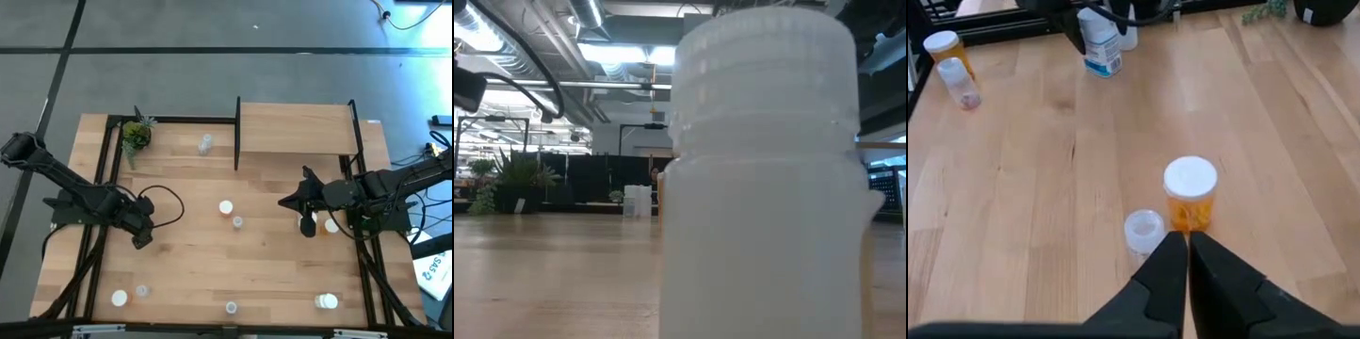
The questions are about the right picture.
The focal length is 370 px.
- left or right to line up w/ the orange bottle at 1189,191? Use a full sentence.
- To reach the orange bottle at 1189,191, the hand has to go right.
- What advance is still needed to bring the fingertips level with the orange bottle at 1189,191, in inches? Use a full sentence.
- The forward offset of the orange bottle at 1189,191 from the gripper's fingertips along the gripper's axis is 7.4 in.
